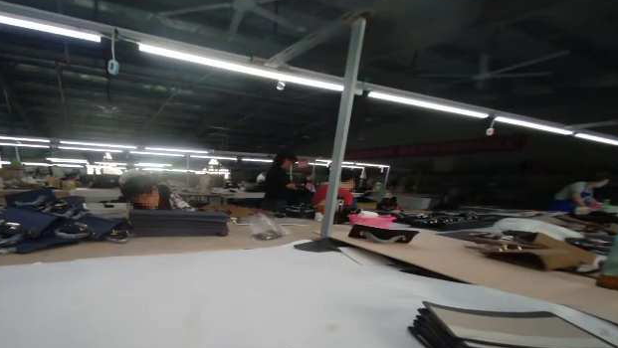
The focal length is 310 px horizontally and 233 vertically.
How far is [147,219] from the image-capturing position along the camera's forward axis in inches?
50.90

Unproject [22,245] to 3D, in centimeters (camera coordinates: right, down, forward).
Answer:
(-91.4, 27.6, 77.8)

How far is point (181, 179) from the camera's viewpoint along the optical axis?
5827 mm

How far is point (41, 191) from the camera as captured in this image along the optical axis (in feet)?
3.622

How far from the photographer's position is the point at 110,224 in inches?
44.03

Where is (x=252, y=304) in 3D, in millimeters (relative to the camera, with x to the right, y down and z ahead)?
(-104, 344, 566)

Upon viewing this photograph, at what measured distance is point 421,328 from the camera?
526 millimetres

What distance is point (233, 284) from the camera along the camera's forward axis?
66.5 cm

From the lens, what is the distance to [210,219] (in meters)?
1.410

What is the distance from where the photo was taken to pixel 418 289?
0.758 meters

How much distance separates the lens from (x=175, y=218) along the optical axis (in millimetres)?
1341
